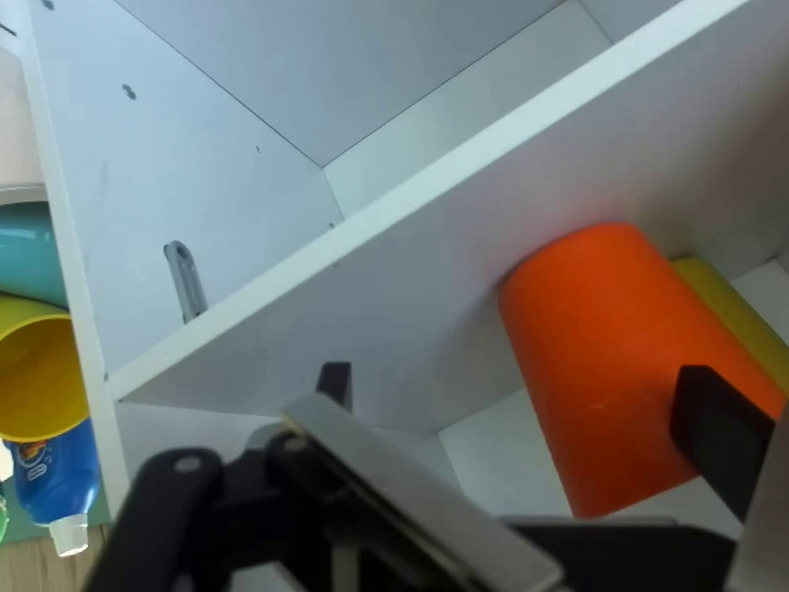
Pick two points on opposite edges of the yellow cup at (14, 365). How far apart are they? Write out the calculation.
Physical size ~ 8.6 cm
Edge pixels: (0, 295), (29, 440)
Size in the image = sqrt((29 - 0)**2 + (440 - 295)**2) = 148 px
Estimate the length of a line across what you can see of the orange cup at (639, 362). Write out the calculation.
Physical size ~ 8.4 cm
Edge pixels: (583, 230), (689, 478)
Size in the image = sqrt((689 - 583)**2 + (478 - 230)**2) = 270 px
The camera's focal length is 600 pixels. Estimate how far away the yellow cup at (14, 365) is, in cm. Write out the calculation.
Depth = focal length * physical size / size in the image = 600 * 8.6 / 148 = 34.9 cm
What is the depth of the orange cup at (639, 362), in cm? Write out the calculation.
Depth = focal length * physical size / size in the image = 600 * 8.4 / 270 = 18.7 cm
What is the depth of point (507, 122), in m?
0.151
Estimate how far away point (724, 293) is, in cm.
26.6
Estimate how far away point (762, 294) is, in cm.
35.4
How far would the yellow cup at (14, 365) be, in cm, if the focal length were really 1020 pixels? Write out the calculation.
Depth = focal length * physical size / size in the image = 1020 * 8.6 / 148 = 59.3 cm
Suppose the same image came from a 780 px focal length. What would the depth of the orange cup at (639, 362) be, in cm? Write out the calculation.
Depth = focal length * physical size / size in the image = 780 * 8.4 / 270 = 24.3 cm
